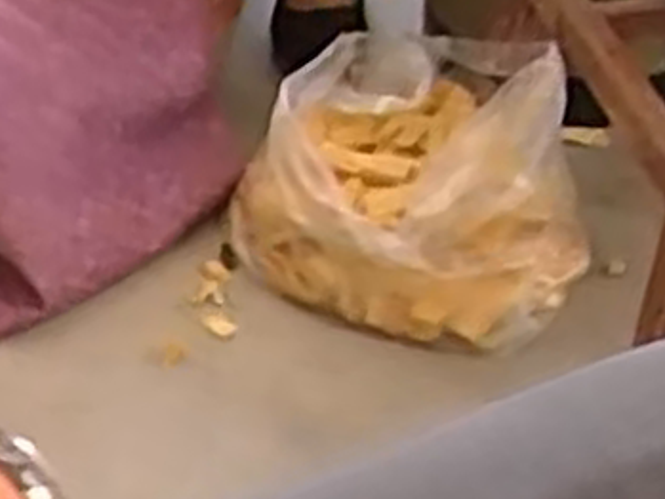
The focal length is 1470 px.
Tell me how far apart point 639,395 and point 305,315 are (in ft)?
2.447

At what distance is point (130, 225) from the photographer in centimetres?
109.5

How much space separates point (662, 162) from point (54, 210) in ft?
1.456

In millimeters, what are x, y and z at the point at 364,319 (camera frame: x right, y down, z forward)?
(24, 51, 1075)

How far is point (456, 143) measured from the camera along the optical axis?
108.4cm

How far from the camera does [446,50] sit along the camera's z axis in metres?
1.190

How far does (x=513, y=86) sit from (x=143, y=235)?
300 mm

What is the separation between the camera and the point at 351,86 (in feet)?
3.835

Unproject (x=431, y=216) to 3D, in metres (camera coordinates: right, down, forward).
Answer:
(0.069, -0.023, 1.033)

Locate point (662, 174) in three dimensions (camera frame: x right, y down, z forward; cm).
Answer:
(20.4, -4.6, 92.2)

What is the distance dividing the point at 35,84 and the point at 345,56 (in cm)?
24.2

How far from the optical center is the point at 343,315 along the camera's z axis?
42.49 inches

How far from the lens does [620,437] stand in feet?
1.110

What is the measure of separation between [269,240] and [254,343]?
0.086 meters

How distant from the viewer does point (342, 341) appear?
3.534 ft

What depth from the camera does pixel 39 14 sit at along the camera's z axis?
1.103 meters

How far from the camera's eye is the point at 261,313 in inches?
43.23

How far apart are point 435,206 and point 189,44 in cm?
24.6
